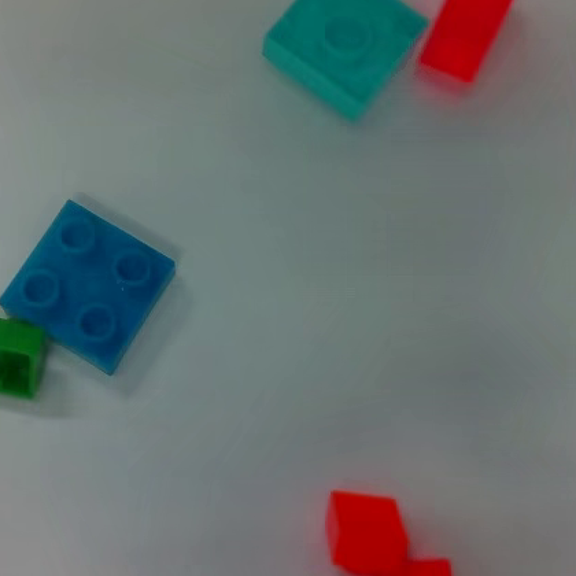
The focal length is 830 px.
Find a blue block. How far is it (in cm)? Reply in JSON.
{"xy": [88, 285], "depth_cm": 19.6}
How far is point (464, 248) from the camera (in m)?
0.215
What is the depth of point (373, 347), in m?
0.207
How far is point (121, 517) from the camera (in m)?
0.193
